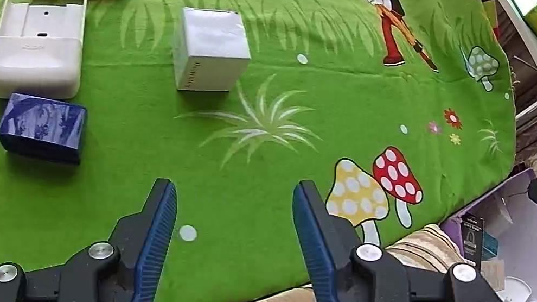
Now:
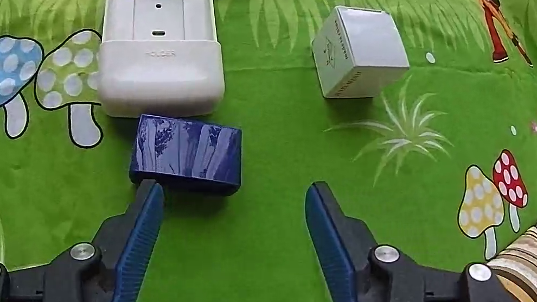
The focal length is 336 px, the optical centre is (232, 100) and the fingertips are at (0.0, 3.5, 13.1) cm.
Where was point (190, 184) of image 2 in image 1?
[42, 150]
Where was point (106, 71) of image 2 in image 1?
out of view
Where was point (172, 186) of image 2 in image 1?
[32, 153]
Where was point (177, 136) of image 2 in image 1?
[34, 110]
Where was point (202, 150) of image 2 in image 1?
[52, 122]
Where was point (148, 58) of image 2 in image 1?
[23, 51]
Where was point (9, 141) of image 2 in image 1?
out of view
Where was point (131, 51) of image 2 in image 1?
[11, 45]
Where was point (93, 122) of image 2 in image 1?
out of view
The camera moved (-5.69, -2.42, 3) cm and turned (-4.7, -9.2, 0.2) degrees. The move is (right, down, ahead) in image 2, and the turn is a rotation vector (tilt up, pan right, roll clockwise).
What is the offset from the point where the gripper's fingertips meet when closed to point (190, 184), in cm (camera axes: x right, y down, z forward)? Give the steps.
Match in image 1: (42, 150)
Lens distortion: too large to triangulate
Depth by eye ≈ 14.3 cm
Right of the camera = (x − centre x) × depth ÷ focal length = (190 − 232) × 14.3 ÷ 336 = -1.8 cm
Down from the camera = (y − centre y) × depth ÷ focal length = (184 − 100) × 14.3 ÷ 336 = 3.6 cm
Offset = (right, down, depth) − fingertips = (-1.8, 3.6, 14.3) − (0.0, 3.5, 13.1) = (-1.8, 0.1, 1.2) cm
Would the fingertips close on that exact spot? maybe
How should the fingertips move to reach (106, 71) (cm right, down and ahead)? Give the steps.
Match in image 1: out of view, so can't triangulate
Depth by eye ≈ 14.9 cm
Right of the camera ≈ -5.9 cm
Down from the camera ≈ -1.3 cm
Offset = (right, down, depth) − fingertips = (-5.9, -1.3, 14.9) − (0.0, 3.5, 13.1) = (-5.9, -4.8, 1.8) cm
Would the fingertips close on that exact spot? no
